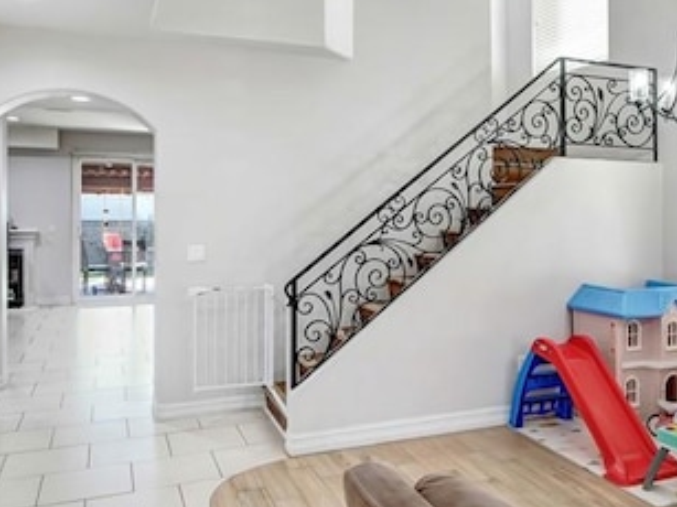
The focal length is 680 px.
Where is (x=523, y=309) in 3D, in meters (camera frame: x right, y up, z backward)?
(1.48, -0.45, -5.20)

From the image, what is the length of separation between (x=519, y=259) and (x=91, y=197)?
391 inches

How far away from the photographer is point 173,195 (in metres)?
5.65

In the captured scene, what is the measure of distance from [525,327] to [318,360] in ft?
5.37

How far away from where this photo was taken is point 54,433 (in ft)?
17.9

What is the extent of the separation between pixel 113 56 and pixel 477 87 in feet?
10.5

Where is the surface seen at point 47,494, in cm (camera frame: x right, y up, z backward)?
(-165, -141, -423)

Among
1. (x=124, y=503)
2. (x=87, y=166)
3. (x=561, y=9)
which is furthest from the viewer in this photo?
(x=87, y=166)

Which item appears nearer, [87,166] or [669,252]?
[669,252]

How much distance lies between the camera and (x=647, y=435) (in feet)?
13.6

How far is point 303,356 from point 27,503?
86.4 inches

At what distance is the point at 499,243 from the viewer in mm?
5136

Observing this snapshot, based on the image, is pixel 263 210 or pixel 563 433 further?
pixel 263 210

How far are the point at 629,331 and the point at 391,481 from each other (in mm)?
3697

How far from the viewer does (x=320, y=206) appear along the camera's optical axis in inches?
236

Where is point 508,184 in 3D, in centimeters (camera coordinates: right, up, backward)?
(148, 60, -571)

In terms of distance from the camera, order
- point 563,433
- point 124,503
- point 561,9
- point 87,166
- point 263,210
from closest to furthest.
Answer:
point 124,503 < point 563,433 < point 263,210 < point 561,9 < point 87,166

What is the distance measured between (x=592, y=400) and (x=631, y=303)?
81cm

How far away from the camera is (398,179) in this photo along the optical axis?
6.25 m

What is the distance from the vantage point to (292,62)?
593 cm

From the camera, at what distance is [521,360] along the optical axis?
5.21m

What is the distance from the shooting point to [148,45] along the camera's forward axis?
5.61 metres
